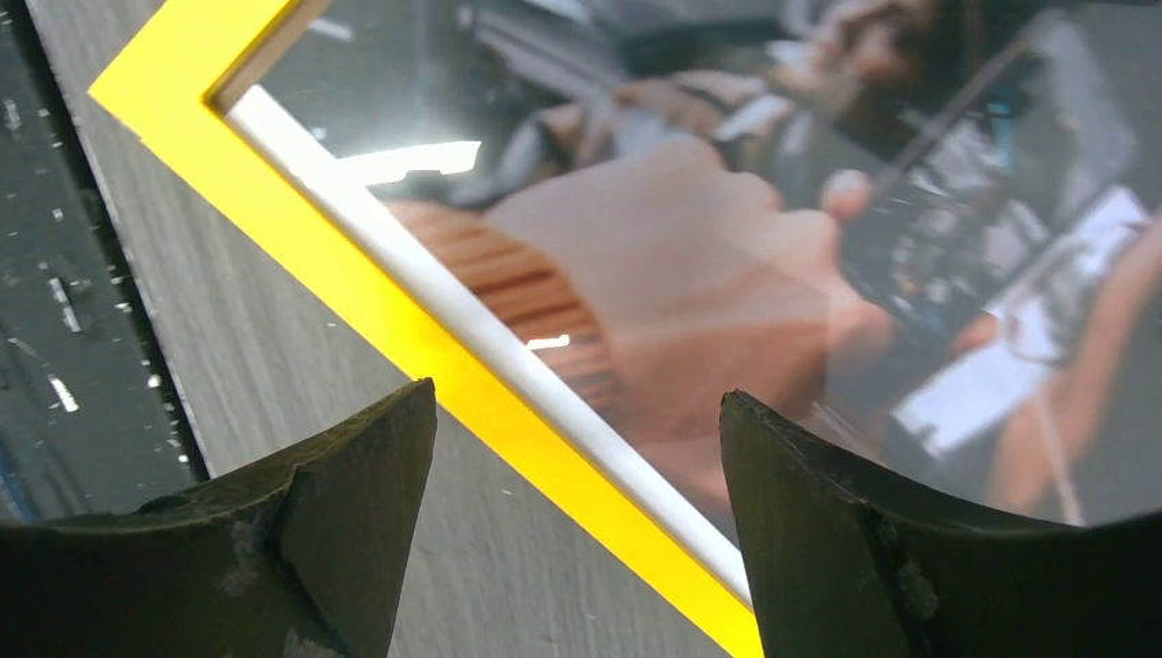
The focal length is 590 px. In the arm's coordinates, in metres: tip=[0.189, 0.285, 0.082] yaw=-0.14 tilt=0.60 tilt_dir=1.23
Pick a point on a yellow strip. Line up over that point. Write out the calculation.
Yellow strip: pixel (195, 40)
Where the gripper would land: (552, 329)
Gap right in the image ≈ -0.098 m
Gap up in the image ≈ 0.088 m
Image right, in the arm's axes = (cos(yaw), sin(yaw)) = (cos(-0.14), sin(-0.14)) = (0.990, -0.140)
Image up, in the arm's axes = (-sin(yaw), cos(yaw)) = (0.140, 0.990)
Move = gap right · image right + gap up · image up = -0.098 · (0.990, -0.140) + 0.088 · (0.140, 0.990) = (-0.085, 0.101) m
Goal = tip + move = (0.189, 0.285) + (-0.085, 0.101) = (0.104, 0.386) m
Length of the move = √((-0.085)² + 0.101²) = 0.132 m
Lined up before moving (within 0.02 m)? 0.132 ≥ 0.02, so no
